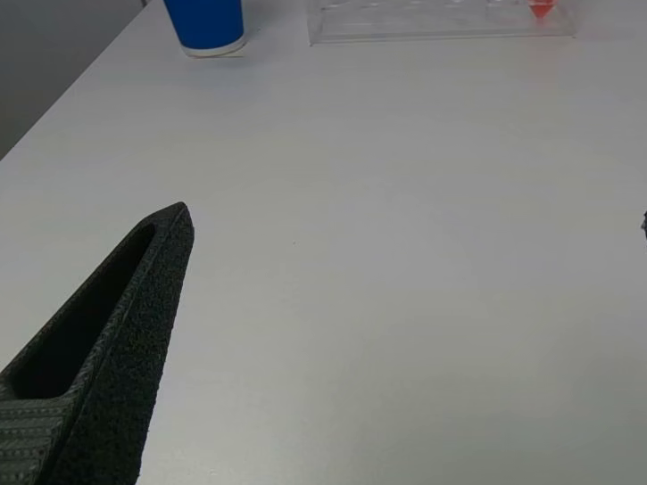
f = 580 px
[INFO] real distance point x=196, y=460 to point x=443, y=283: 14.2 centimetres
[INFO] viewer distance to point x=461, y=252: 30.7 centimetres
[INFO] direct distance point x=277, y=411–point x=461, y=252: 12.9 centimetres
